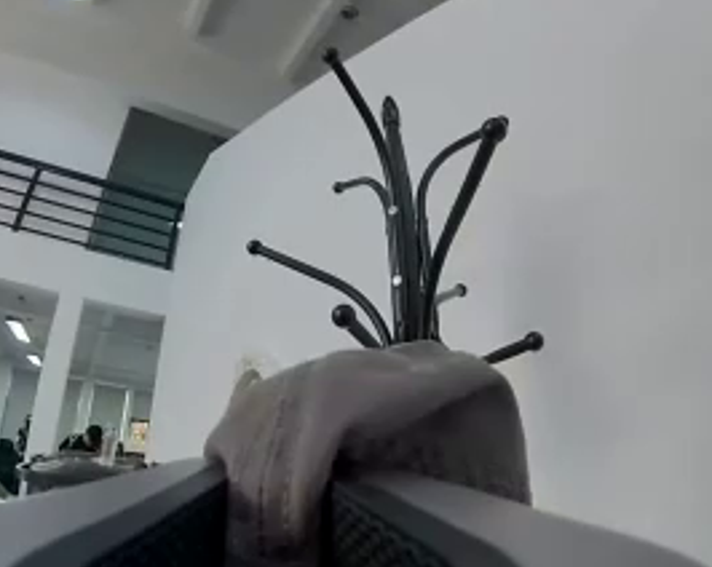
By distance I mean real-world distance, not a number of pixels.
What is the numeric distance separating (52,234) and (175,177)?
162.0cm

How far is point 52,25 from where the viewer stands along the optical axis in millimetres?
3761

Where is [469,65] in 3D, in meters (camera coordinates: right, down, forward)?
(0.294, -0.529, 0.924)

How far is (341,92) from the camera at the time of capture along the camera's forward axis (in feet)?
4.922

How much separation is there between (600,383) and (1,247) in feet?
13.888

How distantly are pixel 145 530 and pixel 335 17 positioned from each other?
5.742 metres

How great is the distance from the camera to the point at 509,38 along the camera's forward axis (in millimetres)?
827

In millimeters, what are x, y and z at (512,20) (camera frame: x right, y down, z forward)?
(383, -598, 828)

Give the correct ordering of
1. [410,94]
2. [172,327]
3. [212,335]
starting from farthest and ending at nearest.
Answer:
1. [172,327]
2. [212,335]
3. [410,94]

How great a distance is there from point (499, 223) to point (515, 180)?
0.087 m

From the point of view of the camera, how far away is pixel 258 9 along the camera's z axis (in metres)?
4.532

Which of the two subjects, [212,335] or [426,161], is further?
[212,335]

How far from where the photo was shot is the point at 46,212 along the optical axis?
3.234m

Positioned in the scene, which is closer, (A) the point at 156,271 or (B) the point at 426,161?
(B) the point at 426,161

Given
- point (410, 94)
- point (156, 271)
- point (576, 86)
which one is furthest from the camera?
point (156, 271)

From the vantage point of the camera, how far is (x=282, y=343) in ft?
4.572

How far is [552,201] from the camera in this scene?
67.7cm

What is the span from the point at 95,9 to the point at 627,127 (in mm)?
6244

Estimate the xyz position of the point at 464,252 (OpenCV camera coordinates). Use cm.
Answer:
(21.9, -6.1, 81.9)

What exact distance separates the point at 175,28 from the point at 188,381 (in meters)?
4.984

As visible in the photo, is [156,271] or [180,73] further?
[180,73]

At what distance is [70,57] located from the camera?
3839 mm

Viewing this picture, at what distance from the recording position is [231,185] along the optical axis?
2.479 metres
